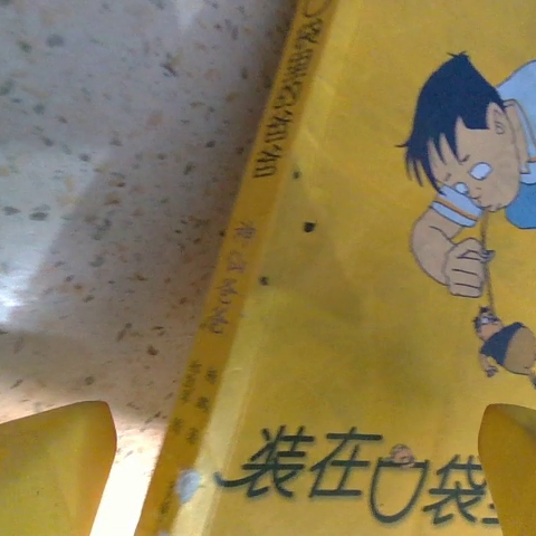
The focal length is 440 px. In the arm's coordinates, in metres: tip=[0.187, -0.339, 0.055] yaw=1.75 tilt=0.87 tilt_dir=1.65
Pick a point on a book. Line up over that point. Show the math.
Book: pixel (429, 262)
Spot straight below the gripper: (286, 420)
Gap right in the picture ≈ 0.047 m
Gap up in the picture ≈ 0.021 m
Picture right, in the arm's axes = (cos(yaw), sin(yaw)) = (cos(1.75), sin(1.75)) = (-0.178, 0.984)
Picture up, in the arm's axes = (-sin(yaw), cos(yaw)) = (-0.984, -0.178)
Move = gap right × picture right + gap up × picture up = 0.047 × (-0.178, 0.984) + 0.021 × (-0.984, -0.178) = (-0.029, 0.043) m
Target = tip + move = (0.187, -0.339) + (-0.029, 0.043) = (0.158, -0.296) m
Length of the move = √((-0.029)² + 0.043²) = 0.052 m
Lined up to begin with (within 0.02 m)? 0.052 ≥ 0.02, so no
